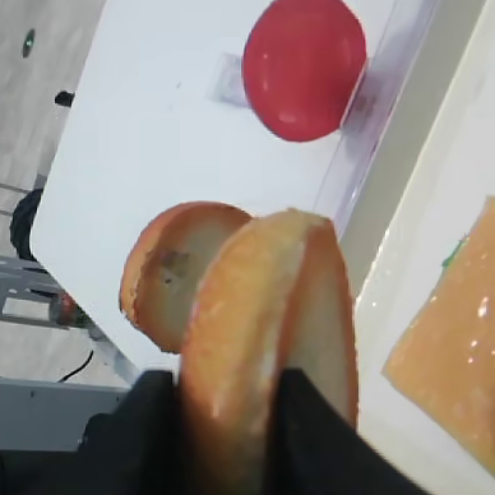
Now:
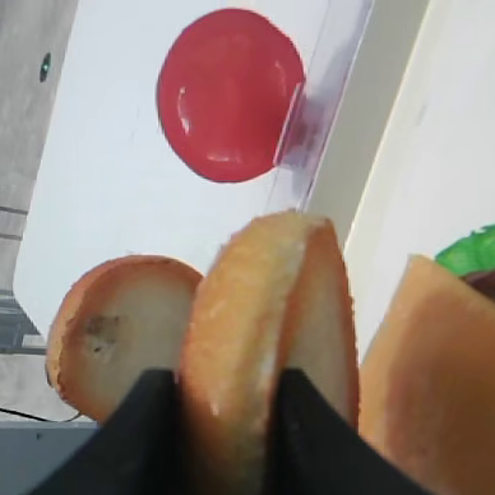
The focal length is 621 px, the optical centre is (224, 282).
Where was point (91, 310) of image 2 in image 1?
[167, 245]
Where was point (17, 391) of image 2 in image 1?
out of view
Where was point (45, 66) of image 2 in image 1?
[28, 42]
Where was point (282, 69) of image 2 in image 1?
[349, 47]
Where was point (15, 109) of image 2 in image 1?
out of view
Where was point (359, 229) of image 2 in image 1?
[412, 187]
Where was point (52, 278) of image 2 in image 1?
[77, 235]
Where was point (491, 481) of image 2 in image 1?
out of view
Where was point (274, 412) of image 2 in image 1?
on the gripper
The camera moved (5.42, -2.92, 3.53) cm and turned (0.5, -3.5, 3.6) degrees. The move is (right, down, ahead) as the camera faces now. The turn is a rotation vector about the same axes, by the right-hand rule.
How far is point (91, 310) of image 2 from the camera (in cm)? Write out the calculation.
In image 1: (167, 245)
Lens distortion: small
With the camera's turn undone = (167, 245) rotated by (-0.5, 3.5, -3.6) degrees = (203, 253)
Shift in x = 203 - 91 = 112 px
Pixels from centre = 203 - 224 = -21 px
Depth = (focal length × move right - pixels from centre × move ahead) / shift = (621 × 5.42 - (-21) × 3.53) / 112 = (3365.82 - (-74.13)) / 112 = 3439.95 / 112 = 30.7 cm
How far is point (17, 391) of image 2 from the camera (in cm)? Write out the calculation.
In image 1: out of view, so can't triangulate
Depth by eye ≈ 319.5 cm
